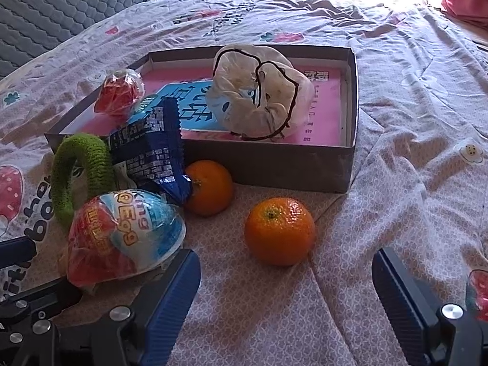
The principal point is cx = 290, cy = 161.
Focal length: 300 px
**Question:** so where's the blue snack pack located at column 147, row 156 relative to the camera? x, y, z please, in inches, axes x right, y down, z forward.
**Answer:** (-3.4, -0.5, 6.7)

